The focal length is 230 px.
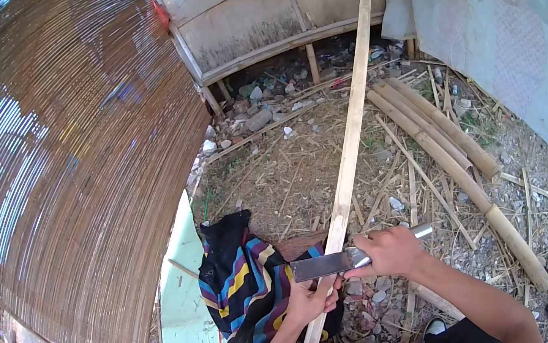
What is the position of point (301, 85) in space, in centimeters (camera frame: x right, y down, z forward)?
(25.8, -85.1, 218.3)

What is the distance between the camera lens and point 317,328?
0.338 metres

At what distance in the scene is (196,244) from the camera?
1292 mm

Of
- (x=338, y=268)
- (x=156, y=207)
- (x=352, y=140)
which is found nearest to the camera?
(x=338, y=268)

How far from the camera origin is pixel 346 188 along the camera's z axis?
0.370m

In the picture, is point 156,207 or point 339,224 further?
point 156,207

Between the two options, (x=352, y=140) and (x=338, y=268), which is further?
(x=352, y=140)

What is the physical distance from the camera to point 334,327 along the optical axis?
646 mm

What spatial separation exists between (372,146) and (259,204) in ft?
2.356

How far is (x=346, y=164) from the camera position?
0.374 m

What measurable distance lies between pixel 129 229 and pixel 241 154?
0.930 metres

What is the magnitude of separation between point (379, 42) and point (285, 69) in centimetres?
116.6

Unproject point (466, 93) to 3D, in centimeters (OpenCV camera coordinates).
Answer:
(138.6, -57.6, 119.4)

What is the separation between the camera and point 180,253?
129.7 cm

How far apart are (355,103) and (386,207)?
0.761 metres

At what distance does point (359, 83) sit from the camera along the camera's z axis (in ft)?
1.292

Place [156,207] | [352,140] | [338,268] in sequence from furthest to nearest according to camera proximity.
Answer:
[156,207], [352,140], [338,268]

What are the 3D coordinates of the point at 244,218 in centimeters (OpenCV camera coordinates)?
(-16.9, 25.6, 127.1)

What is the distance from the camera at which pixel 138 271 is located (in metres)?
1.100

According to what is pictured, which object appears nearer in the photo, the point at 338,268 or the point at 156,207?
the point at 338,268

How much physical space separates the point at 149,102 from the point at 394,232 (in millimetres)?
1544

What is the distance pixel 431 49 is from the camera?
0.922 metres

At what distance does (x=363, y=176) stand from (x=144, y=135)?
1.315 metres
